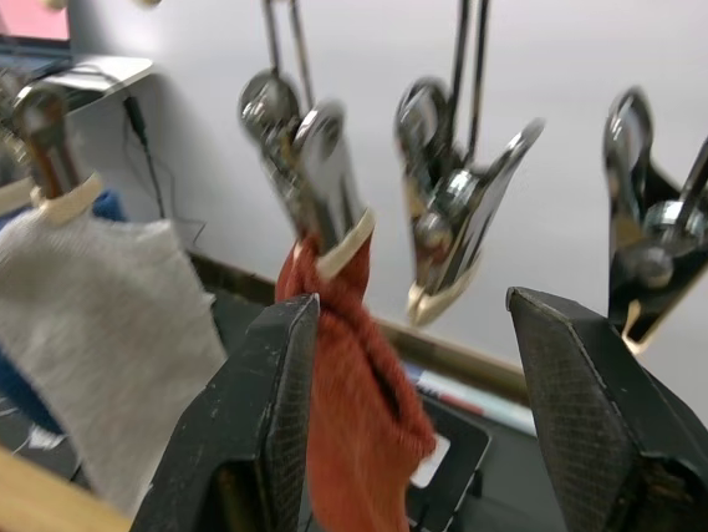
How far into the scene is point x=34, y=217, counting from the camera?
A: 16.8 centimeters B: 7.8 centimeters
A
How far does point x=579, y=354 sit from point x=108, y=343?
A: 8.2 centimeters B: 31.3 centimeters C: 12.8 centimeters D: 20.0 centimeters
D
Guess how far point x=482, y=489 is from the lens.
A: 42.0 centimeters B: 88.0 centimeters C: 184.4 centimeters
B
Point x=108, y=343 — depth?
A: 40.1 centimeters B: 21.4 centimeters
B
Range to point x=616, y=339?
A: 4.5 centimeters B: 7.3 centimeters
B
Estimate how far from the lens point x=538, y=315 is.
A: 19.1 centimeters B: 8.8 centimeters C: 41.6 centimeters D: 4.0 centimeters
B
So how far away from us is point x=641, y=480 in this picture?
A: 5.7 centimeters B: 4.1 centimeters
A
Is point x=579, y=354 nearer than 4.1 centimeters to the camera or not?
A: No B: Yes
A
